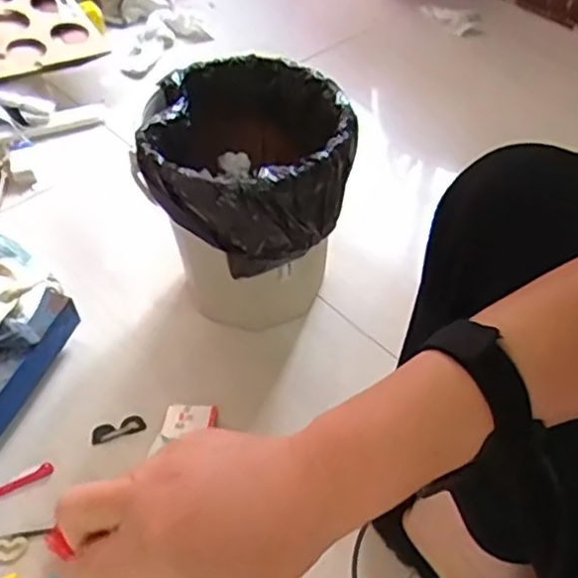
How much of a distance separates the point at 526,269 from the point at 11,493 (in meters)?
0.62

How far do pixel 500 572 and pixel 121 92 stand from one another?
102.2cm

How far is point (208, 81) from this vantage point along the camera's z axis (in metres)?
0.83

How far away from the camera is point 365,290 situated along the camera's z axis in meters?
0.96

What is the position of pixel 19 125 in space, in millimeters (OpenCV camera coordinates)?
(-438, -265, 1130)

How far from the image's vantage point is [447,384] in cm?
30.8

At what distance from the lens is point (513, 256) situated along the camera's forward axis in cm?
41.8

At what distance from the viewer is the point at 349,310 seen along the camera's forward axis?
3.031ft

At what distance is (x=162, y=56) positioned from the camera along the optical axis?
132.8cm

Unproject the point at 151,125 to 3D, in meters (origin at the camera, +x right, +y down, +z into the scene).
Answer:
(-0.151, -0.180, 0.757)

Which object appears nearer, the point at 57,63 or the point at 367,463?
the point at 367,463

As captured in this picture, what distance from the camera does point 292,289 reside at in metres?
0.90

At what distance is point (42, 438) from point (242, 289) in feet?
1.00

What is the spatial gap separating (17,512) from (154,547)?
0.53m

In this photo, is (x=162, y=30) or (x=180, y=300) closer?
(x=180, y=300)

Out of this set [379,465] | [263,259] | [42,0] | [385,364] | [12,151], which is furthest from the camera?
[42,0]

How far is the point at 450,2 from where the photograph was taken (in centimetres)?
137.3

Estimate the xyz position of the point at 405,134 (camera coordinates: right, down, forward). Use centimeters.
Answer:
(25.9, -34.1, 148.1)

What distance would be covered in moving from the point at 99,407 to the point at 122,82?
71.6cm

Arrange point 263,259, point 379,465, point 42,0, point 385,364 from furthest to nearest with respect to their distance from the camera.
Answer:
point 42,0
point 385,364
point 263,259
point 379,465

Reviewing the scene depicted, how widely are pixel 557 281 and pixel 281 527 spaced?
19.1 cm

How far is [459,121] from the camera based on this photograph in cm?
131.2
